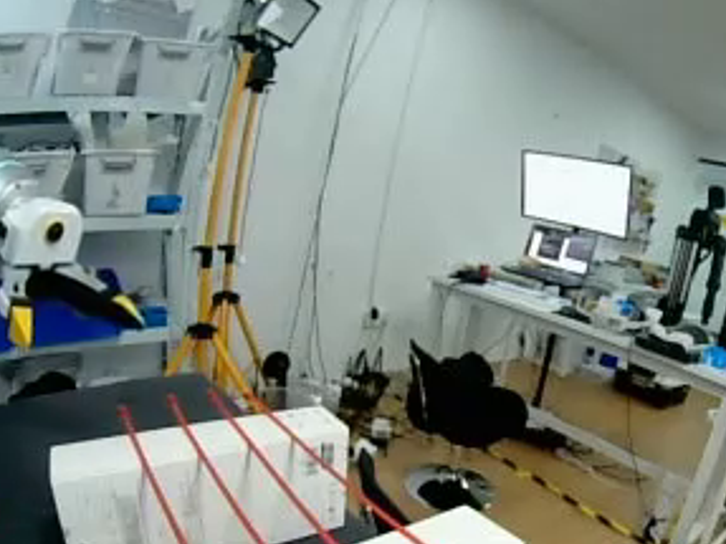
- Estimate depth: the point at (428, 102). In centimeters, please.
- 312.4 centimeters.
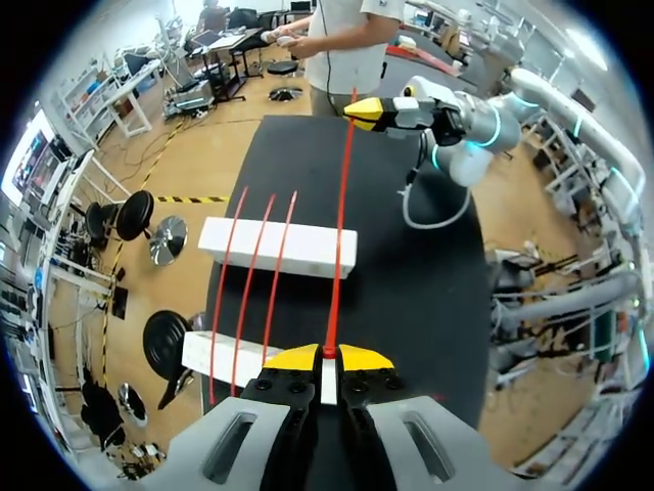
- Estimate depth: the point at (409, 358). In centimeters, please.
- 40.2 centimeters.
